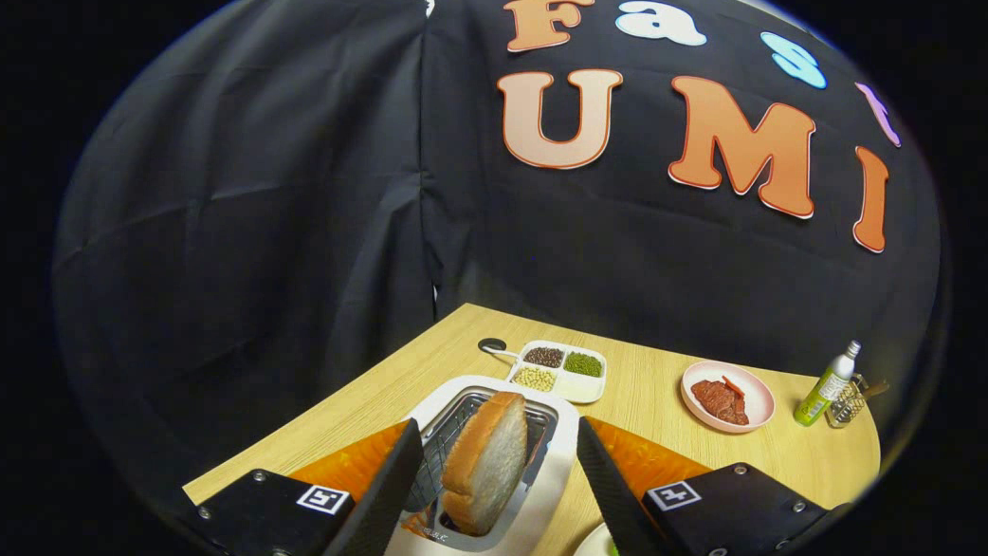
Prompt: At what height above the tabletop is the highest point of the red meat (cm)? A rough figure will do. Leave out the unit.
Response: 4

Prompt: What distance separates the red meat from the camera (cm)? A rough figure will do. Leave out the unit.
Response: 39

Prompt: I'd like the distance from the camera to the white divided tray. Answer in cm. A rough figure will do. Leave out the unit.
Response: 47

